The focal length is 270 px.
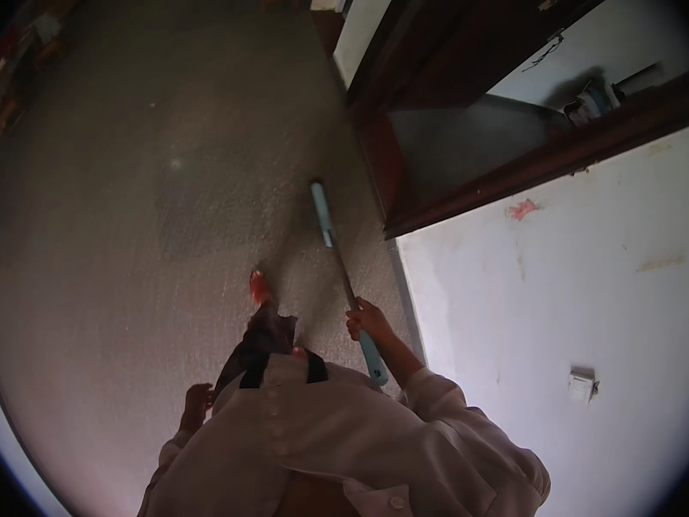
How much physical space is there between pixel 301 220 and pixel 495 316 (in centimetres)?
98.9

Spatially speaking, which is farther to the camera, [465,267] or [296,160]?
[296,160]

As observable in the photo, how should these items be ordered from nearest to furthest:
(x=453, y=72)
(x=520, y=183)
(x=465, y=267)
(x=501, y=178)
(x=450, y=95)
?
1. (x=520, y=183)
2. (x=501, y=178)
3. (x=465, y=267)
4. (x=453, y=72)
5. (x=450, y=95)

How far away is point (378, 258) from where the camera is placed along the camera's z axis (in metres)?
1.413

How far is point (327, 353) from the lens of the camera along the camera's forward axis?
4.304ft

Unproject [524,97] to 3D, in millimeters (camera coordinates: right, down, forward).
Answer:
(1508, -1317, 1528)

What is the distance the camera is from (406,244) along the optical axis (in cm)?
128.0

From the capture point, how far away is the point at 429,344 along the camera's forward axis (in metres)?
1.285

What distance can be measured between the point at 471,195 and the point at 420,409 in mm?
642

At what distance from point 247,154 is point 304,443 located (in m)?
1.444

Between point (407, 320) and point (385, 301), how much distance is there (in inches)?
6.71

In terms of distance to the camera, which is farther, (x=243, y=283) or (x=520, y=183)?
(x=243, y=283)

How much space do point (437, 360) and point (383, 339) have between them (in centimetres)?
91.1

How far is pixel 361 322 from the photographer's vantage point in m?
0.531

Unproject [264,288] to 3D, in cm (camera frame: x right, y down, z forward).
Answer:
(-38.9, 14.7, 125.2)

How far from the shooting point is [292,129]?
1416 mm

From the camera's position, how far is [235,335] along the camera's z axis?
1.211 meters

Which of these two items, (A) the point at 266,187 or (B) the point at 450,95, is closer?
(A) the point at 266,187

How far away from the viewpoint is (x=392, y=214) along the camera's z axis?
139.0cm

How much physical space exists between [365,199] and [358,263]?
1.159ft

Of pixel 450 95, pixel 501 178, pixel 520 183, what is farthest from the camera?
pixel 450 95

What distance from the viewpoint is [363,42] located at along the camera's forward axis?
1.013 meters

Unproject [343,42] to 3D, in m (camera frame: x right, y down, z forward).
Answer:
(-0.010, -1.304, 1.220)
